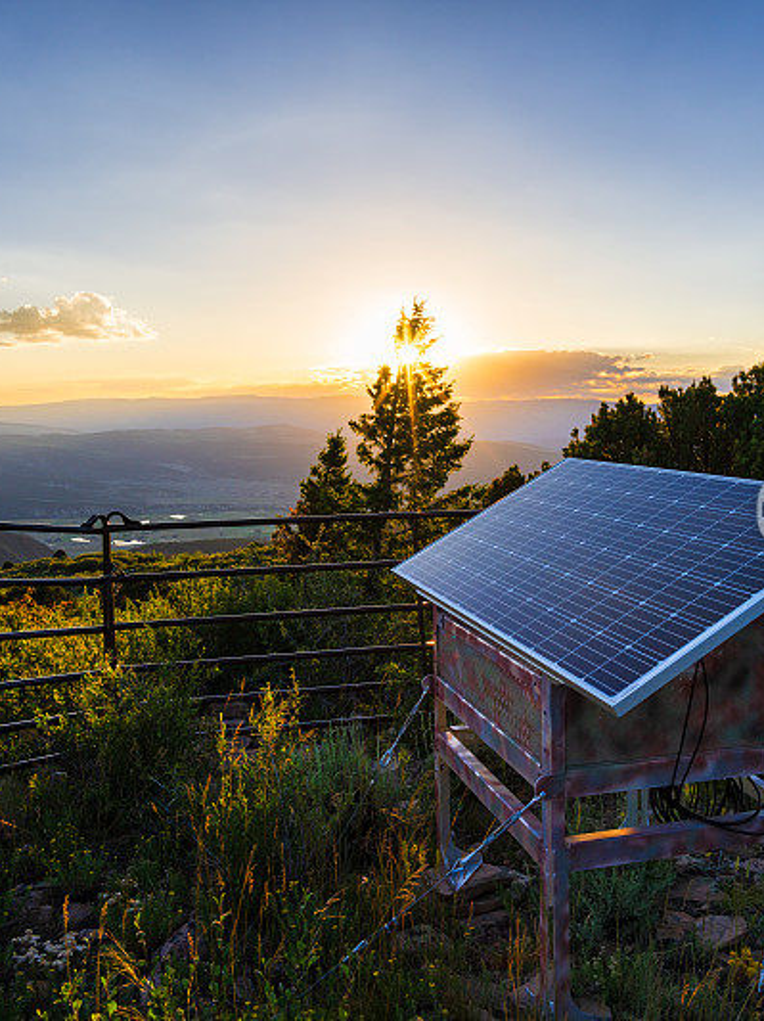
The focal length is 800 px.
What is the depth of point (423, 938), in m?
3.379
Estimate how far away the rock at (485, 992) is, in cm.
301.4
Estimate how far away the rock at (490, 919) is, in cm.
375.2
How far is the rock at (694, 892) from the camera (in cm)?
398.6
